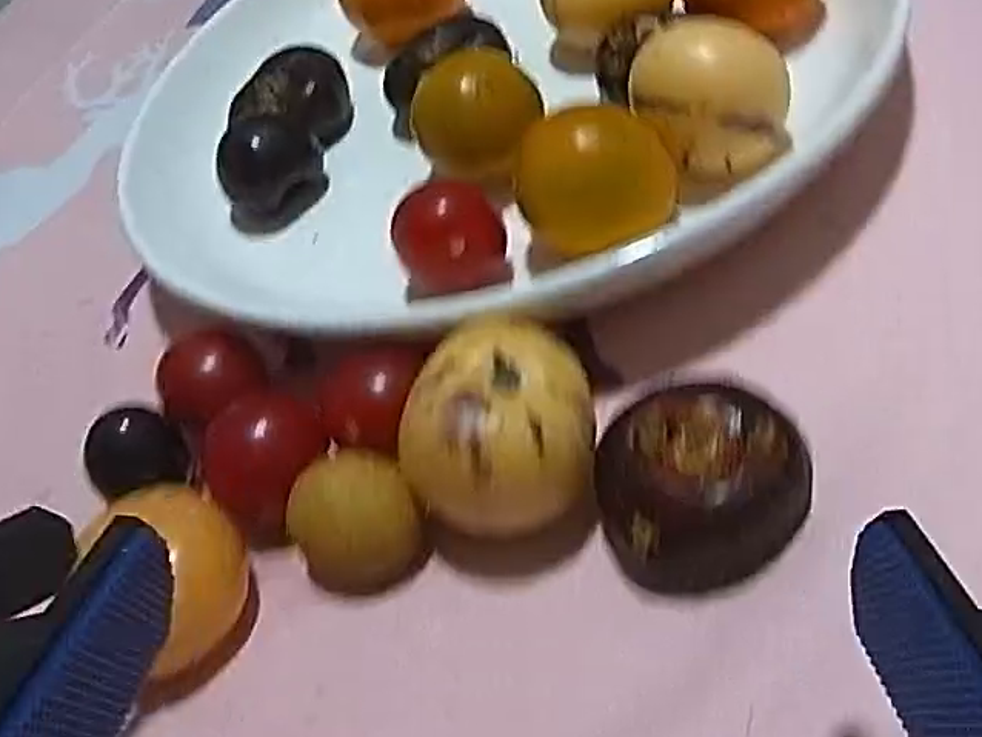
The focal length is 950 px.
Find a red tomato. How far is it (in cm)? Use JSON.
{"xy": [445, 230], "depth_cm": 22.4}
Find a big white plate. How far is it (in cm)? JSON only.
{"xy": [334, 279], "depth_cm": 26.0}
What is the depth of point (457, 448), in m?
0.172
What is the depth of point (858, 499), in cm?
17.5
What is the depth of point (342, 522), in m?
0.184
